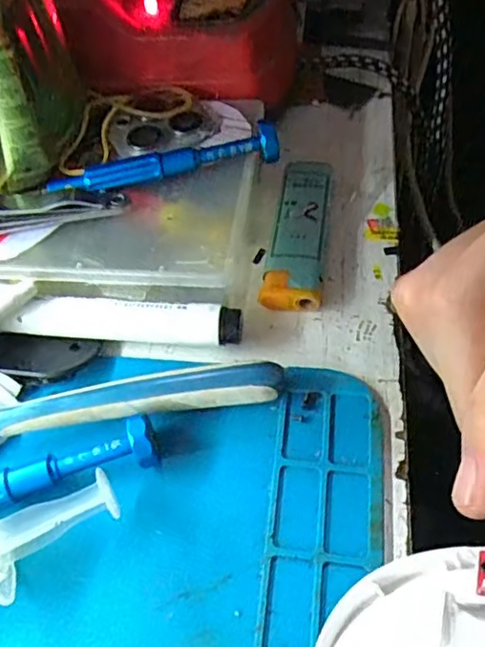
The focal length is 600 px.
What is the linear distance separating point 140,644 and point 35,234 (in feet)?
0.476

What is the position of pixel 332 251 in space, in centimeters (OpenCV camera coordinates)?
(3.6, -2.9, 24.4)

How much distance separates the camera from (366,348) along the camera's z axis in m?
0.218

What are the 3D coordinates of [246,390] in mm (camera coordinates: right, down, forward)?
(1, 22, 198)

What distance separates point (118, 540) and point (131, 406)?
42mm

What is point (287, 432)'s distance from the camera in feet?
0.656

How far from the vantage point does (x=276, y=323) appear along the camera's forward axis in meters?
0.229

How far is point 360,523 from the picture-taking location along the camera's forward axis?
0.592 feet

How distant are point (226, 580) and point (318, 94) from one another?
237 millimetres

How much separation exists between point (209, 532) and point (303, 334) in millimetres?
79

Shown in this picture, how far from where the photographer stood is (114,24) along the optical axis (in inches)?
10.11

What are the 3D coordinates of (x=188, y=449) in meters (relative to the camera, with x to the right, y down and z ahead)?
(-0.018, 0.042, 0.202)

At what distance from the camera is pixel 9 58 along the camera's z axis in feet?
0.678

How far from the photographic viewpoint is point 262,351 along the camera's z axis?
0.222m

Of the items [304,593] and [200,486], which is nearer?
[304,593]

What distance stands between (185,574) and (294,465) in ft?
0.152

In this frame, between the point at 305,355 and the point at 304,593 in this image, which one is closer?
the point at 304,593

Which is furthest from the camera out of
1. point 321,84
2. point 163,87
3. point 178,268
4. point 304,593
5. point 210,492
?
point 321,84

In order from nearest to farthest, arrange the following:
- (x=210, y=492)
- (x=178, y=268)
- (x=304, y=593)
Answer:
(x=304, y=593)
(x=210, y=492)
(x=178, y=268)

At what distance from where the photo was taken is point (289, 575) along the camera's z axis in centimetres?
17.3

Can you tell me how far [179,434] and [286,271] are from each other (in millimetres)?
73

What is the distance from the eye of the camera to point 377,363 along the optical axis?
214 millimetres
